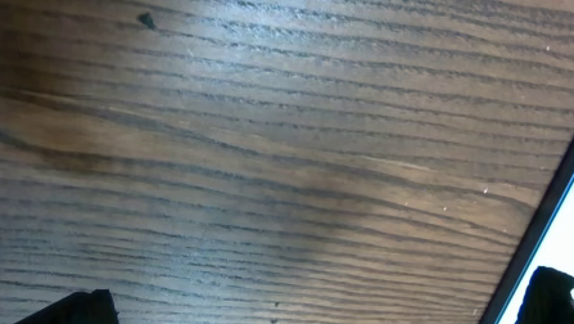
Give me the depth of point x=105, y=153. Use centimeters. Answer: 12.0 centimeters.
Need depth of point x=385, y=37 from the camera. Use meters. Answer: 0.131 meters.
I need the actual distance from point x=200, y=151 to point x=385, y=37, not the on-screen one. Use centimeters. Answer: 6.8 centimeters.
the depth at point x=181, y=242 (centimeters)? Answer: 13.6 centimeters.
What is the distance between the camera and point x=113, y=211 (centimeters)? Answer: 12.6 centimeters.
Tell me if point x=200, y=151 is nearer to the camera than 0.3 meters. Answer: Yep.
